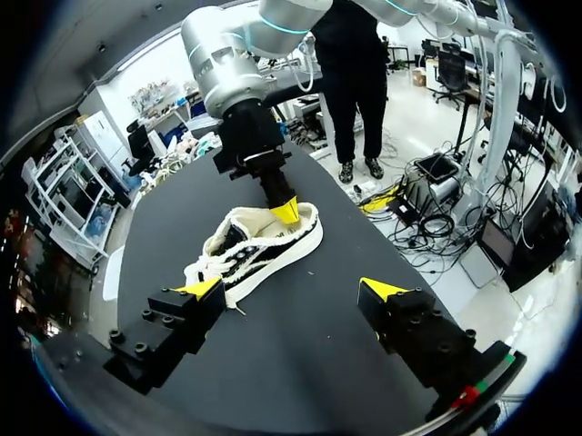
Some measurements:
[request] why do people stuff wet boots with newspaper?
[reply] the paper soaks up moisture and helps the boots keep their shape as they dry.
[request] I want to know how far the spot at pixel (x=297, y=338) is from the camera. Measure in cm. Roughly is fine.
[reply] approx. 23 cm
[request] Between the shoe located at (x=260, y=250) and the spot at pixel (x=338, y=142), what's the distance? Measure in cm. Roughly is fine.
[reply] approx. 127 cm
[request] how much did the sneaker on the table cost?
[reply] can't tell from the photo
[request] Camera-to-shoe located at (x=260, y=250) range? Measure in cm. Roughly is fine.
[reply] approx. 25 cm
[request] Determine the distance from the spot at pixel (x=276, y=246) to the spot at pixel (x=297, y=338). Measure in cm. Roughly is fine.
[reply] approx. 14 cm
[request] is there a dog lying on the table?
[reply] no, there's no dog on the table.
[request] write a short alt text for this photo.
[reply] a robot arm with yellow-tipped grippers works on a sneaker on a dark table in a cluttered lab.
